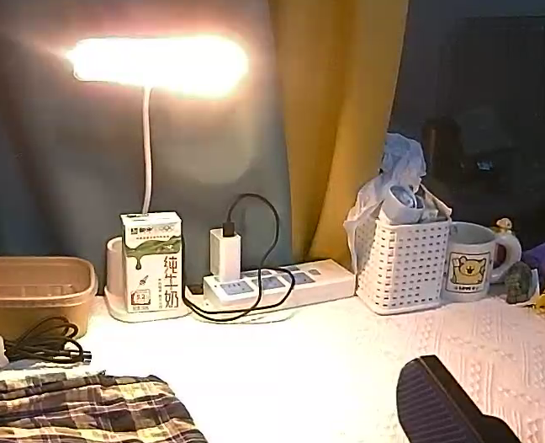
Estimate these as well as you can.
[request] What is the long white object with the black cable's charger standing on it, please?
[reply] It is a power strip.
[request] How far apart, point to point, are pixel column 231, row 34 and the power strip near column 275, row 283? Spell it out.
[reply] Thirty centimetres
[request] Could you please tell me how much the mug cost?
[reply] Sorry, the photo can't tell me.
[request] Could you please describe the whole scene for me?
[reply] A lit lamp shines over a white-covered surface holding a carton, a power strip with a charger and cable, a white basket and a mug. A tan tub, a black cable and plaid fabric are on the left, and a dark object is in the right foreground. Grey-blue and yellow curtains hang behind.
